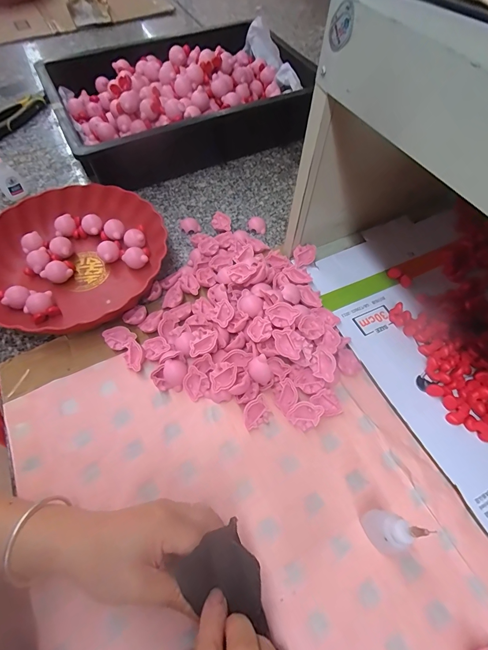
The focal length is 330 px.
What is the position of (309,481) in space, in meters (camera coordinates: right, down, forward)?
(0.064, 0.153, 0.322)

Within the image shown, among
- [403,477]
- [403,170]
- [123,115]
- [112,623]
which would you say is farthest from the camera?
[123,115]

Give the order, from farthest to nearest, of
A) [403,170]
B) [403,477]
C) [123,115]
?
[123,115]
[403,170]
[403,477]

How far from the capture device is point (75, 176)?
556mm

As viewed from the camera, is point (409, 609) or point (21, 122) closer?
point (409, 609)

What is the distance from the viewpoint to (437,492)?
32.2 cm

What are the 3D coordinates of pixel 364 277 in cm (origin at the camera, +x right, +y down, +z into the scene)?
(15.9, -6.3, 43.4)

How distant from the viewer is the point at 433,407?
1.144 feet

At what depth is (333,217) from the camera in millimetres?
428

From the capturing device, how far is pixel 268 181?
0.558m

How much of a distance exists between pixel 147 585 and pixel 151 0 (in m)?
1.261

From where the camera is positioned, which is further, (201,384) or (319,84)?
(201,384)

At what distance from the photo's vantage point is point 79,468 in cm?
32.5

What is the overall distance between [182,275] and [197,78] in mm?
348

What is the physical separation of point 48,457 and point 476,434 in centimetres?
43.2

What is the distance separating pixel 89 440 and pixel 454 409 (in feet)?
1.233

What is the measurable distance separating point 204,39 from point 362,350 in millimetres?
637

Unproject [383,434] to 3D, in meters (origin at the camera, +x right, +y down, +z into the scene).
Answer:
(0.145, 0.115, 0.344)

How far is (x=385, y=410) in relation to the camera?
0.355m

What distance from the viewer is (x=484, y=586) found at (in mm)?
283

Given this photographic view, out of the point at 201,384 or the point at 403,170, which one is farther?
the point at 403,170

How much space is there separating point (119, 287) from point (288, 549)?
36.1cm

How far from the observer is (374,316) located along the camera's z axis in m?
0.404
